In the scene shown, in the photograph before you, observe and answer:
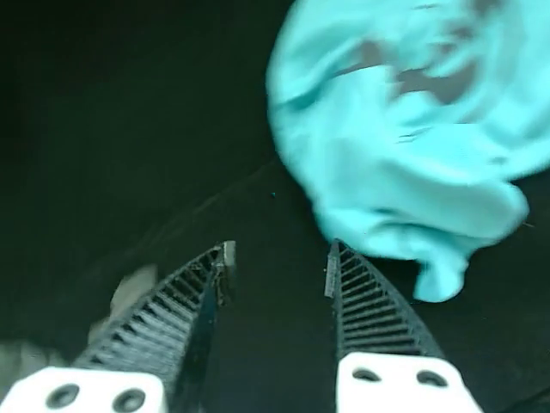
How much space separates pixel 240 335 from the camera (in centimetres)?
31.7

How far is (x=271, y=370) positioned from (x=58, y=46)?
12.30 inches

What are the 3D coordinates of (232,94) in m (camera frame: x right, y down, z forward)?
(-0.025, -0.081, 0.295)

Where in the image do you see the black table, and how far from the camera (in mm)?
(130, 130), 306 mm

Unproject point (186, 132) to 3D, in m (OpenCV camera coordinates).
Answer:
(-0.061, -0.053, 0.301)

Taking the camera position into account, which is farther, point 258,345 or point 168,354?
point 258,345

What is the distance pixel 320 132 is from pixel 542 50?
0.495 feet

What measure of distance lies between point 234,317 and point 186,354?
9.30 inches

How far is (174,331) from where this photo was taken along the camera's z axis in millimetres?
91

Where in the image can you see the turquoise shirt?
(404, 137)

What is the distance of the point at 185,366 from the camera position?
8.6 centimetres

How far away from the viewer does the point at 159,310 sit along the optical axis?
0.097 m

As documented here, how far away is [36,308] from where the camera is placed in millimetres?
322

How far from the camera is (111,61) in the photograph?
1.009 ft

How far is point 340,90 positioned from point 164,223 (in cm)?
16.7

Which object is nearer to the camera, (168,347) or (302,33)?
(168,347)

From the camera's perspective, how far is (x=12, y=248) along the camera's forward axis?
0.325 m

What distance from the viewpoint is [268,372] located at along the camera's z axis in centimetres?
31.8
